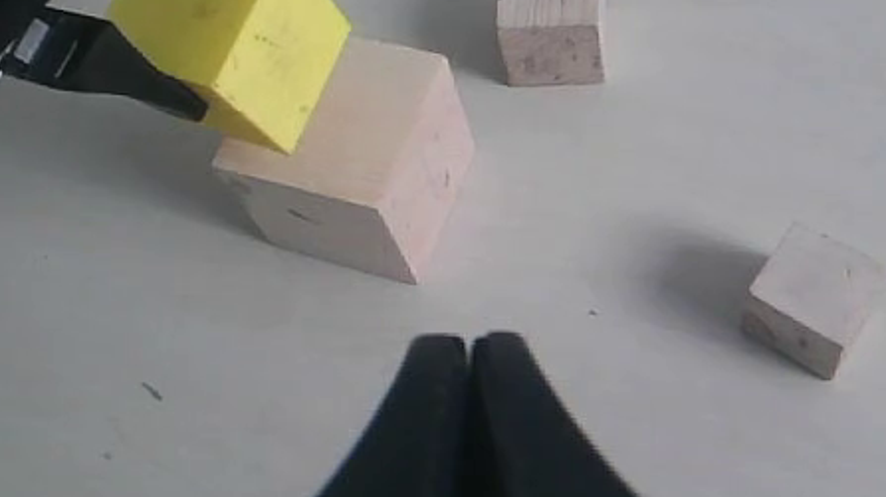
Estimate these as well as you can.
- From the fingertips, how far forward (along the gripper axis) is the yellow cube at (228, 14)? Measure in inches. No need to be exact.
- Roughly 9 inches.
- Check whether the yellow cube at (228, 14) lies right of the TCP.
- No
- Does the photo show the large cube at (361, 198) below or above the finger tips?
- The large cube at (361, 198) appears above the finger tips in the photo.
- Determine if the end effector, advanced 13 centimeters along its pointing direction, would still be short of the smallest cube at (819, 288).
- Yes
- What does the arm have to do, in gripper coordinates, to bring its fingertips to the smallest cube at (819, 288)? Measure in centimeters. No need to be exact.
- The gripper should go 14 centimeters to the right, 11 centimeters down and 23 centimeters forward.
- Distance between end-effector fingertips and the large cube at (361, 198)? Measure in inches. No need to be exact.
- The gap is 11 inches.
